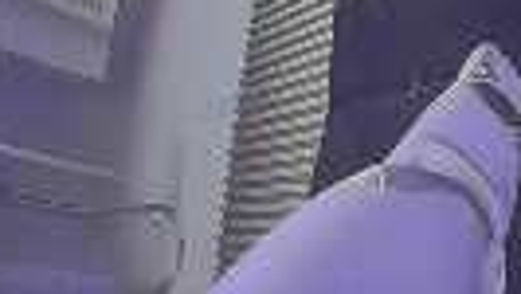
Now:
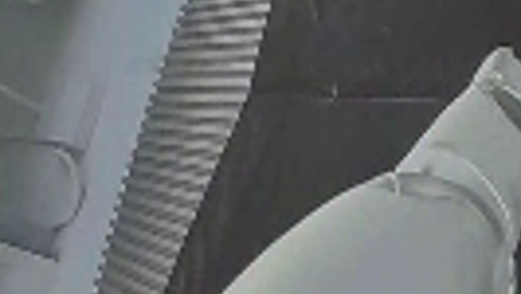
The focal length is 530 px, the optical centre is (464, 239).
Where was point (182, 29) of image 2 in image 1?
[250, 64]
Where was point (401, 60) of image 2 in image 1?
[481, 34]
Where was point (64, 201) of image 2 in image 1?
[165, 259]
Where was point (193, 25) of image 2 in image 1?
[261, 57]
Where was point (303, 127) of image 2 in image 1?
[392, 127]
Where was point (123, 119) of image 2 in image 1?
[208, 166]
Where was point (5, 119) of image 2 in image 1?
[94, 197]
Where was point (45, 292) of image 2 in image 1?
out of view
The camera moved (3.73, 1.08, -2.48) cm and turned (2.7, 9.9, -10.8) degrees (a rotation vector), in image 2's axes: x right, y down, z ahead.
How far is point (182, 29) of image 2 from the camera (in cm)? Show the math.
In image 1: (250, 64)
Lens distortion: too large to triangulate
Depth ≈ 154.5 cm
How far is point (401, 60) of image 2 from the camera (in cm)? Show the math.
In image 1: (481, 34)
Lens distortion: too large to triangulate
Depth ≈ 96.1 cm
